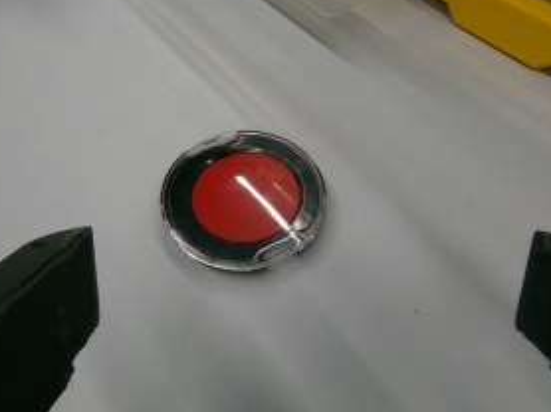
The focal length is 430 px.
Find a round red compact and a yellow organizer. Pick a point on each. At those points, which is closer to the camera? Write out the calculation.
Round red compact: at (244, 203), depth ≈ 16.0 cm
Yellow organizer: at (524, 24), depth ≈ 20.2 cm
Comparison: 16.0 < 20.2
Closer to the camera: round red compact
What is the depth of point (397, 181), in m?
0.18
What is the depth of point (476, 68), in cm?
21.3
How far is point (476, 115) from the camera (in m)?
0.20
